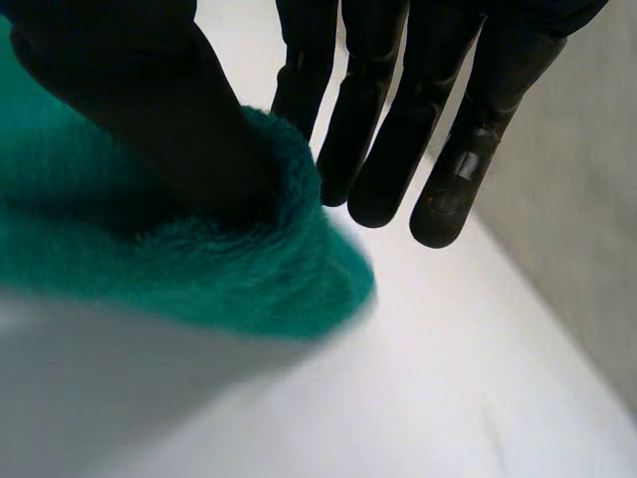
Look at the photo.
How far from the camera would you say pixel [168, 380] is? Roughly is fine. 16 cm from the camera.
Of the two, pixel [608, 255] and pixel [238, 425], which is closest to the camera? The closer one is pixel [238, 425].
Which is closest to the camera between pixel [486, 117] and pixel [180, 459]? Pixel [486, 117] is nearer.
Work out how far pixel [575, 318] is from the camera's viewpoint. Roughly is fine. Roughly 58 cm.
Please verify whether the lens is less than 7 cm from pixel [129, 315]. No.
Report the point-to-point distance between pixel [575, 318] and pixel [180, 459]. Roughly is fine. My estimate is 62 cm.
Estimate the real-world distance between pixel [168, 380] and pixel [129, 315]. Roughly is fine. 3 cm
Checking: how far is pixel [608, 255] from pixel [486, 117]? Roughly is fine. They're about 57 cm apart.
